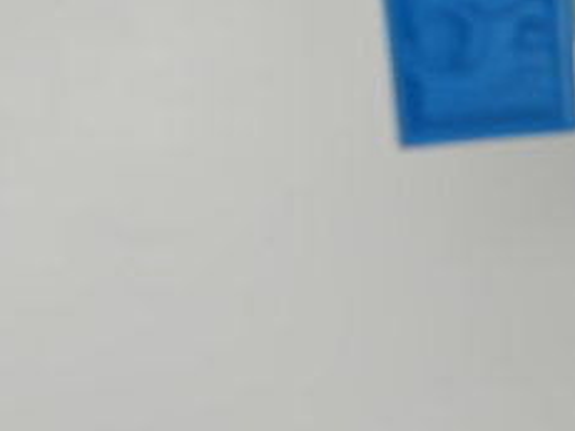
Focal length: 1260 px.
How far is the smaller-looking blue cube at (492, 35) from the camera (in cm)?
36.3
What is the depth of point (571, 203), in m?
0.481
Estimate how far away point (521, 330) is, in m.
0.497
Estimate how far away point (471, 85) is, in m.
0.366
